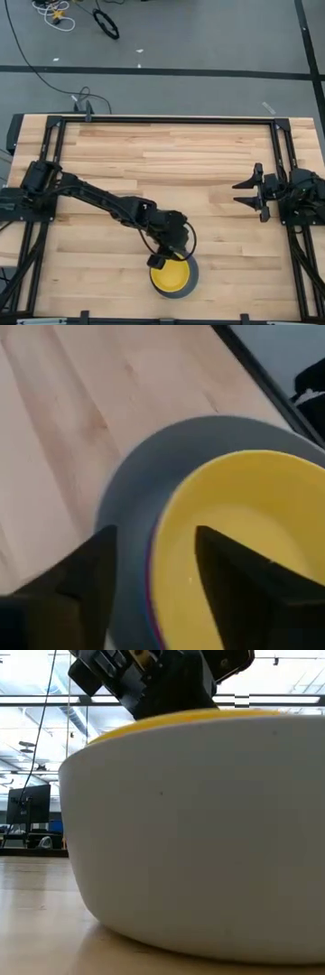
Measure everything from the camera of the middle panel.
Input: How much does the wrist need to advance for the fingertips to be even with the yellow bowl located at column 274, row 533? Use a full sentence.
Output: Only counting the approach direction, the yellow bowl located at column 274, row 533 is forward of the fingertip plane by 1.7 inches.
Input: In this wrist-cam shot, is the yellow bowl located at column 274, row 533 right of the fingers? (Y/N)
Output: Y
